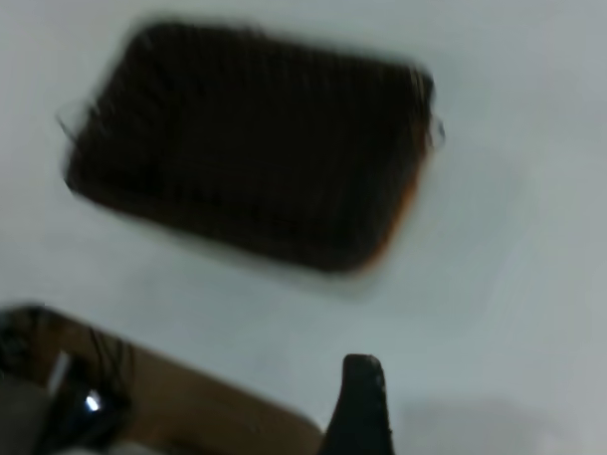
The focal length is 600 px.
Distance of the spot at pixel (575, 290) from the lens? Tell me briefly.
The camera is 56 cm from the spot at pixel (575, 290).

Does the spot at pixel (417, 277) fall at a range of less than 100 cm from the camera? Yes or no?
yes

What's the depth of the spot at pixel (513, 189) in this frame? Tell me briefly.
Close to 59 cm.

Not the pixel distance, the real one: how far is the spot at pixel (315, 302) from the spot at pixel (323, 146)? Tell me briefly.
Around 15 cm.

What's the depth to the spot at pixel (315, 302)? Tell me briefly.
Around 60 cm.

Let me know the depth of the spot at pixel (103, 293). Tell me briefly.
63 cm or so.

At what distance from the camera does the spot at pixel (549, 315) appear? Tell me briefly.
56 cm or so.

